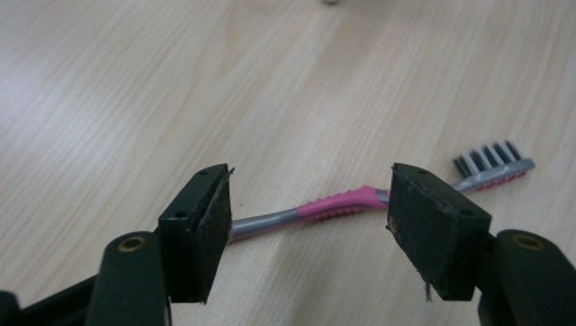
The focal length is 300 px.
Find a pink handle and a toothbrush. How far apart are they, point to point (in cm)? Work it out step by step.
Pink handle: at (356, 200), depth: about 13.5 cm
Toothbrush: at (495, 165), depth: about 13.7 cm
Offset across the image: about 6.7 cm
Depth offset = 13.7 - 13.5 = 0.2 cm
Total distance = sqrt(offset across the image^2 + depth offset^2) = sqrt(6.7^2 + 0.2^2) = 6.7 cm
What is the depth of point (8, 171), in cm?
19.2
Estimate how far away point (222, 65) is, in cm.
19.6
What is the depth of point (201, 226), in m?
0.073
